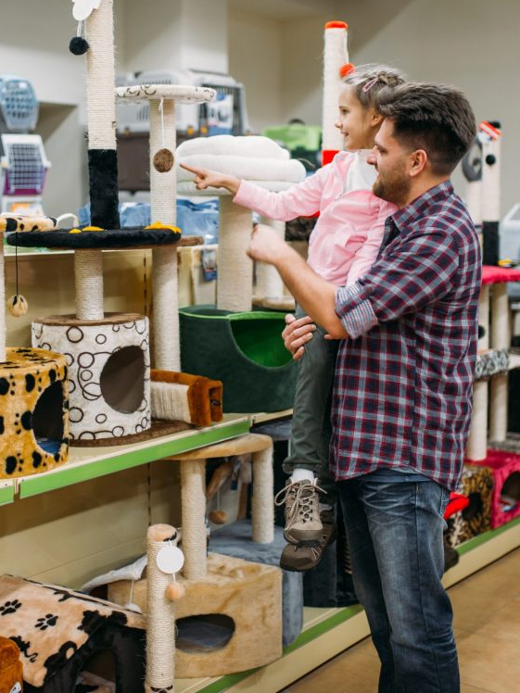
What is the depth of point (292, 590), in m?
2.416
